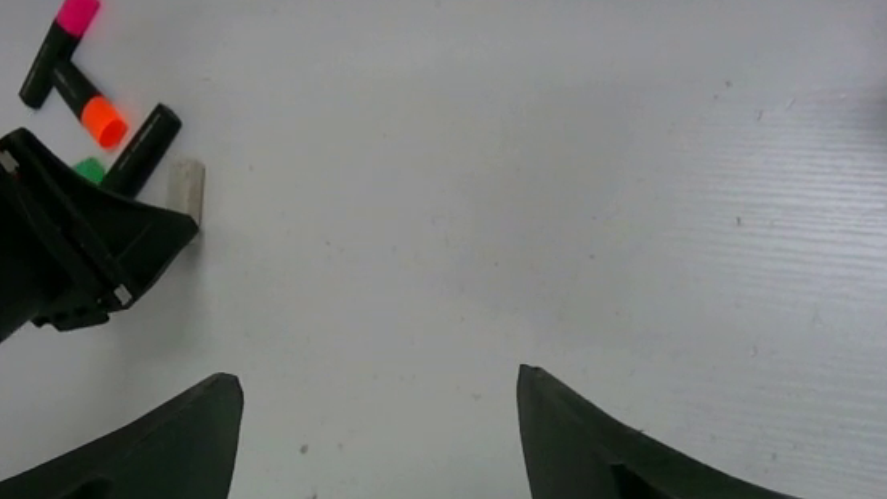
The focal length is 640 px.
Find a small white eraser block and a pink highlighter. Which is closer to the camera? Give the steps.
Small white eraser block: at (185, 199), depth ≈ 40.7 cm
Pink highlighter: at (82, 4), depth ≈ 47.8 cm
Comparison: 40.7 < 47.8
Closer to the camera: small white eraser block
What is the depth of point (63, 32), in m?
0.482
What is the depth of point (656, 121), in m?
0.275
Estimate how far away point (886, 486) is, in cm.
22.3
